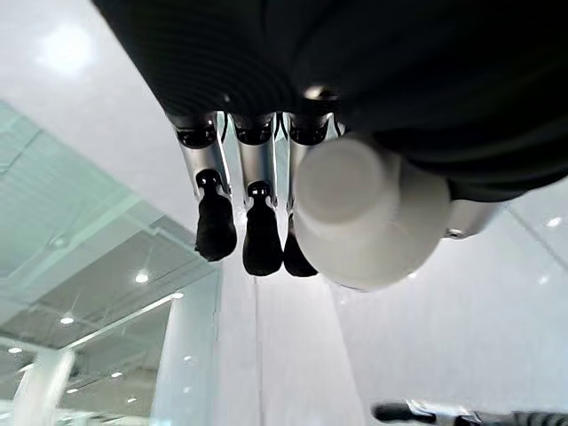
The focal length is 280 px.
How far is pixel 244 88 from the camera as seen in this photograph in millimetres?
69

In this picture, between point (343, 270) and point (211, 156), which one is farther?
point (211, 156)

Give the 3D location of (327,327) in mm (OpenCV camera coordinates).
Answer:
(113, 286, 814)

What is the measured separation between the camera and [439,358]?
2.069 feet

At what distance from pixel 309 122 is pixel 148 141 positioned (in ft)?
3.37

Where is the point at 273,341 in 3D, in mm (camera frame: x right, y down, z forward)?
(-50, 355, 890)

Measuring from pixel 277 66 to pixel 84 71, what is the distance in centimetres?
98.8

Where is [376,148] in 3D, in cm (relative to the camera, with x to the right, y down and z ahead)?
(2.2, -2.0, 6.9)

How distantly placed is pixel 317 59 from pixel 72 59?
995mm

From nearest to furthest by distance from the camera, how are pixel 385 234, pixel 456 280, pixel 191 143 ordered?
pixel 385 234 → pixel 191 143 → pixel 456 280

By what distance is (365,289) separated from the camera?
0.299 ft

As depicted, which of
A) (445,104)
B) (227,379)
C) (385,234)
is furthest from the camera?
(227,379)

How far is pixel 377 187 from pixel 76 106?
1089 millimetres

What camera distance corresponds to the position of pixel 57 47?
2.347ft

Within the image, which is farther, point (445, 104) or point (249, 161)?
point (249, 161)

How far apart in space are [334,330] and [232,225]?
2.429 ft

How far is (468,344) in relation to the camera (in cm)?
61.6

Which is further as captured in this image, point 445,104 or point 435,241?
point 435,241

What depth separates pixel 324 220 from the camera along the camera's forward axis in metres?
0.08

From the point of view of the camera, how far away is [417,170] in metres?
0.07

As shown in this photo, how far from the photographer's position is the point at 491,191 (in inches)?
2.55

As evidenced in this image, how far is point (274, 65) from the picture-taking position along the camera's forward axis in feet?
0.20
